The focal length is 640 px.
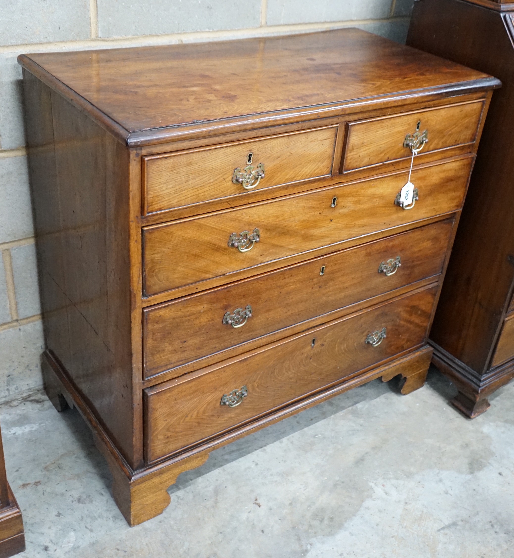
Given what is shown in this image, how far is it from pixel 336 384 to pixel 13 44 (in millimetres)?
1383

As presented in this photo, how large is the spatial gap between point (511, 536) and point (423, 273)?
32.4 inches

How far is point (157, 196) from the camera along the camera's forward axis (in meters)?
1.34

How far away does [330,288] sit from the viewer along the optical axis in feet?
6.02

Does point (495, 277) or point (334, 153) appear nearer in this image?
point (334, 153)

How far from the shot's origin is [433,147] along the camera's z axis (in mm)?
1791

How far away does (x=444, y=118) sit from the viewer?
176 cm

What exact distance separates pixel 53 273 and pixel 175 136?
788 millimetres

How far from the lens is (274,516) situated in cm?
184

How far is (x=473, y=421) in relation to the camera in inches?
88.9

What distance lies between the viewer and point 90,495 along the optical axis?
185 cm

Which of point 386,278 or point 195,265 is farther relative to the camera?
point 386,278

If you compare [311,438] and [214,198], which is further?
[311,438]

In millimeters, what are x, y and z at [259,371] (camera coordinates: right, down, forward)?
(8, 264, 1812)

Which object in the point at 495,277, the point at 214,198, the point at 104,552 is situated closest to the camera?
the point at 214,198

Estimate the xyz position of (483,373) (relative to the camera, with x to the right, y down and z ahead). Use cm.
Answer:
(79, 33, 222)

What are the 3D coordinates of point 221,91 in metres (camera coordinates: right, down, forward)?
(-0.08, -0.45, 1.51)

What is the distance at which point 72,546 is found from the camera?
5.59 feet

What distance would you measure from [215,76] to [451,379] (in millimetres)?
1387

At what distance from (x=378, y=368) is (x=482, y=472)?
18.2 inches

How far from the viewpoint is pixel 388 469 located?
2.03 m

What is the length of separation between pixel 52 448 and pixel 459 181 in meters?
1.51

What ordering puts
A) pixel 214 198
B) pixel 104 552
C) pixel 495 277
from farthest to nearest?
pixel 495 277, pixel 104 552, pixel 214 198
